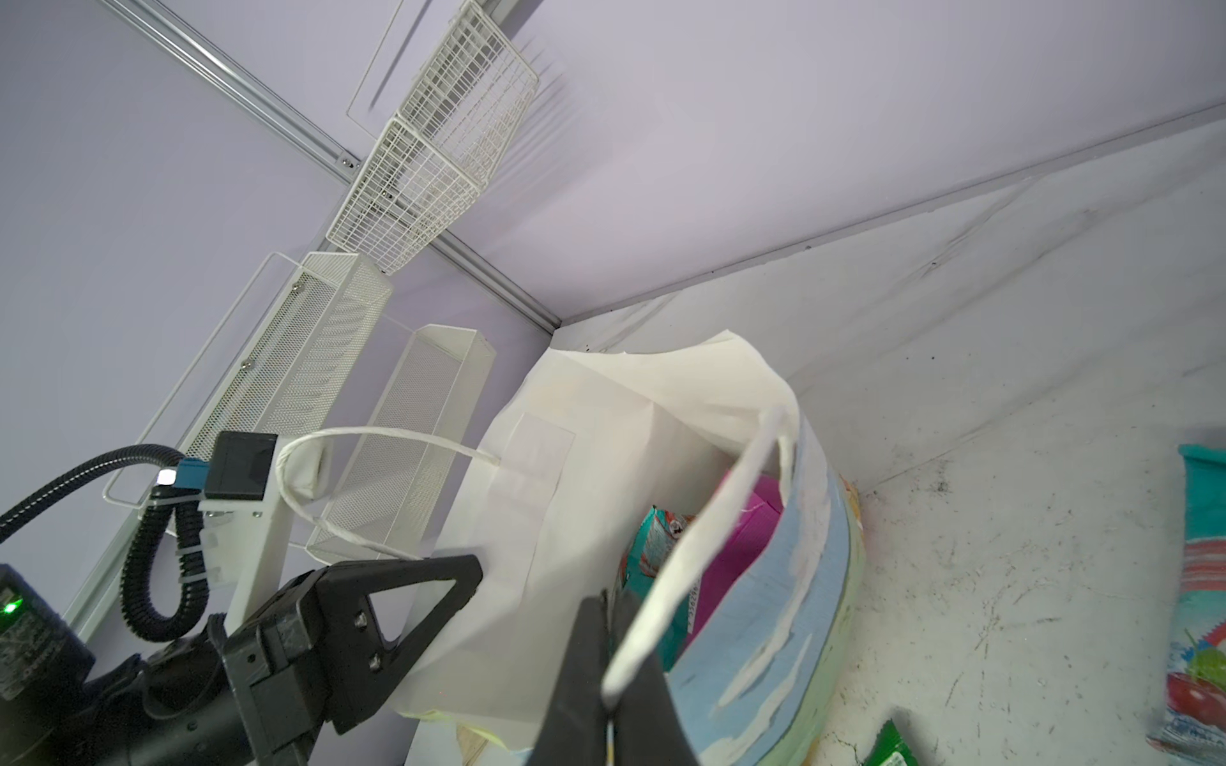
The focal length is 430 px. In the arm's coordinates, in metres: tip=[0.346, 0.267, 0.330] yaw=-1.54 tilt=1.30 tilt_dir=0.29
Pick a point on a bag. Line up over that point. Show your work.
Bag: pixel (619, 435)
Going straight down, the gripper lands at: (955, 732)
Error right in the image ≈ -0.078 m
Error up in the image ≈ 0.130 m
Image right, in the arm's axes = (cos(yaw), sin(yaw)) = (cos(-1.54), sin(-1.54)) = (0.031, -1.000)
Image up, in the arm's axes = (-sin(yaw), cos(yaw)) = (1.000, 0.031)
Move = error right × image right + error up × image up = -0.078 × (0.031, -1.000) + 0.130 × (1.000, 0.031) = (0.128, 0.082) m
Goal = tip + move = (0.346, 0.267) + (0.128, 0.082) = (0.474, 0.349) m
Length of the move = √(0.128² + 0.082²) = 0.152 m
Lined up to begin with (within 0.02 m)? 0.152 ≥ 0.02, so no
